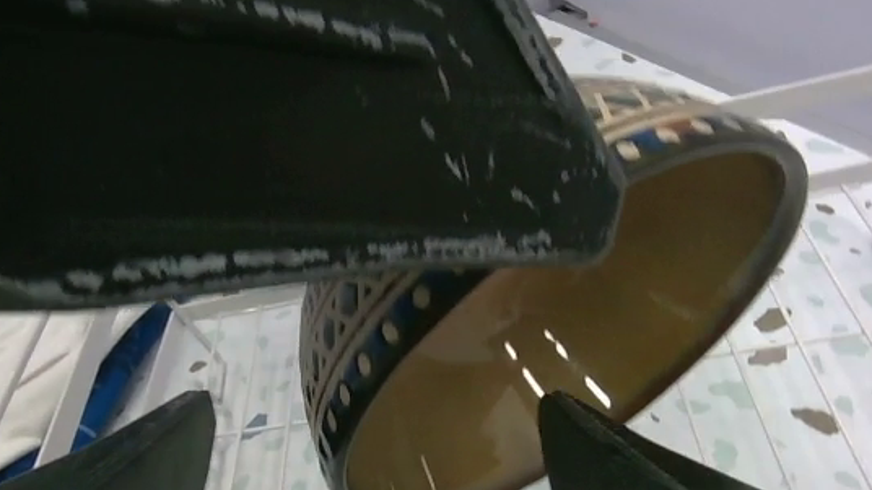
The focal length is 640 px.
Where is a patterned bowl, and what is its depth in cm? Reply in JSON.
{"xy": [428, 368], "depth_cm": 17.2}
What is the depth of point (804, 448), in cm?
28.8
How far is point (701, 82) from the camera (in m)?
0.473
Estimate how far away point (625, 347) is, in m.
0.171
